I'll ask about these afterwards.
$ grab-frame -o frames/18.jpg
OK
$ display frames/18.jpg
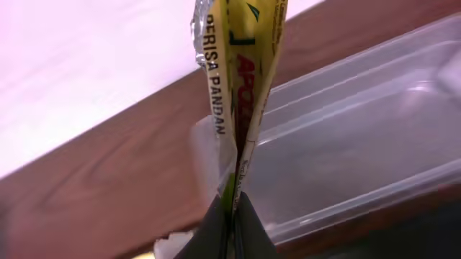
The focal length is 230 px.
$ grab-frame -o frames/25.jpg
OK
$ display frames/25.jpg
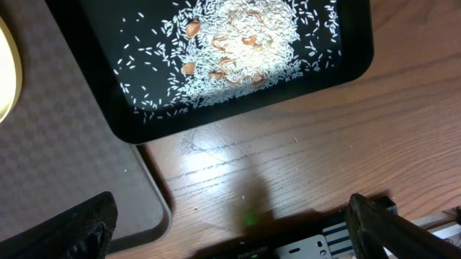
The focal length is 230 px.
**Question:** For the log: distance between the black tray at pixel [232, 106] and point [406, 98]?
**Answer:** 21.1 cm

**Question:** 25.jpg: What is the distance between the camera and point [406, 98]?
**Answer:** 27.9 cm

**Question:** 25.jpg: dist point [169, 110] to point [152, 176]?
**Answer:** 9.7 cm

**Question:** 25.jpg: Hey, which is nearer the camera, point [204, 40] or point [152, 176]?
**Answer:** point [204, 40]

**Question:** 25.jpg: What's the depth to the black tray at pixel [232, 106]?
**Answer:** 26.5 cm

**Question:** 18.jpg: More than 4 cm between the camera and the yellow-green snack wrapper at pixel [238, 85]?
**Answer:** yes

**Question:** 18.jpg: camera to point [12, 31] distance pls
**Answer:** 28.3 cm

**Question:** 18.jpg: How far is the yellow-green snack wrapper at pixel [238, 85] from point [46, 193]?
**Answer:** 47.1 cm

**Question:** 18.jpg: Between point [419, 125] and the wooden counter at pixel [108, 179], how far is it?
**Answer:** 45.8 cm

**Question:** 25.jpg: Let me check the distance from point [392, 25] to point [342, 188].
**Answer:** 20.9 cm

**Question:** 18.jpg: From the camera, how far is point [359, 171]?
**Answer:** 28.3 cm

